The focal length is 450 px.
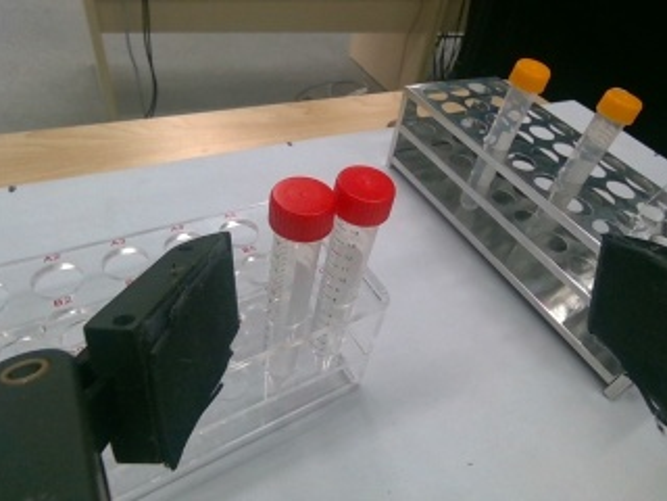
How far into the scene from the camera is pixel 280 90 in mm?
1960

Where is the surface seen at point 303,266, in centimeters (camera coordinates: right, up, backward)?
(-1.0, -0.5, -15.6)

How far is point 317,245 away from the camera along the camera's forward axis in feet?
0.486

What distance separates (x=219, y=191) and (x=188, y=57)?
199.8cm

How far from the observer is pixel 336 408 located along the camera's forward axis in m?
0.230

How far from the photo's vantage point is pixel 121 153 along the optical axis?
1.275 ft

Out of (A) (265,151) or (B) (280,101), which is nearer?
(A) (265,151)

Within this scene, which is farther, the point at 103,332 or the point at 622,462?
the point at 622,462

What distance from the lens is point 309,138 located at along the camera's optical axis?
1.460 feet

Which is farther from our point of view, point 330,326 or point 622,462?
point 622,462

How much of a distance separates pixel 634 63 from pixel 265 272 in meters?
1.185

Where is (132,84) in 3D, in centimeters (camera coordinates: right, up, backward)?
(-75.9, 62.9, -176.9)

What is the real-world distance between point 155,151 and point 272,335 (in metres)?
0.279

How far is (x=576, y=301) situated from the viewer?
0.265 metres

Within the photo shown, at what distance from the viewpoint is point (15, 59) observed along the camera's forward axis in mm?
1836

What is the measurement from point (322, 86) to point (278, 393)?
201.2 centimetres

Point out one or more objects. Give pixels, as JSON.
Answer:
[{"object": "clear rack", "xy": [51, 303]}]

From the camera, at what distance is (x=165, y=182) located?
0.336 m
